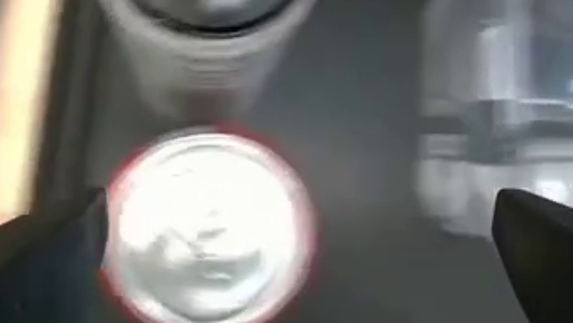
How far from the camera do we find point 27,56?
0.255 meters

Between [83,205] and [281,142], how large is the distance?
19.8 cm

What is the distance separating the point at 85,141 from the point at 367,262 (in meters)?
0.156

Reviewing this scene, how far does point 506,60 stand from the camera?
0.206 m

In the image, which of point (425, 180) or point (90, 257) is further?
point (425, 180)

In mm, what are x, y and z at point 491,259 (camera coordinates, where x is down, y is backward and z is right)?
(51, -301, 107)

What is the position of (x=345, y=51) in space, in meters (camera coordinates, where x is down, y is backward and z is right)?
(-0.060, -0.299, 0.032)

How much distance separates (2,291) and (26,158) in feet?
0.653

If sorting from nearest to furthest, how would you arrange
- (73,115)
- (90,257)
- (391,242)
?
1. (90,257)
2. (73,115)
3. (391,242)

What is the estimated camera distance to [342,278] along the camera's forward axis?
0.938 feet

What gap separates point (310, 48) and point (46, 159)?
14.6 centimetres

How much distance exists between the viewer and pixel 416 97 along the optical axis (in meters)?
0.302

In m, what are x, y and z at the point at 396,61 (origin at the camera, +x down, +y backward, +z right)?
(-0.055, -0.303, 0.060)

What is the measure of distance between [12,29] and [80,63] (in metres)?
0.040

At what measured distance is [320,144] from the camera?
29.1cm

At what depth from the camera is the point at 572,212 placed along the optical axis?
0.095 m

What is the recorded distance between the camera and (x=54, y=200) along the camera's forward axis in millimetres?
248

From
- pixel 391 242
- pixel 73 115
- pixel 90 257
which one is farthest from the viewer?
pixel 391 242

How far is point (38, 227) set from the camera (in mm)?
82

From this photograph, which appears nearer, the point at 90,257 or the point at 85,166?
the point at 90,257

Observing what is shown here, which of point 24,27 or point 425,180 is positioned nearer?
point 24,27

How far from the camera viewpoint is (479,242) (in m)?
0.300

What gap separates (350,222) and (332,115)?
5.7 centimetres
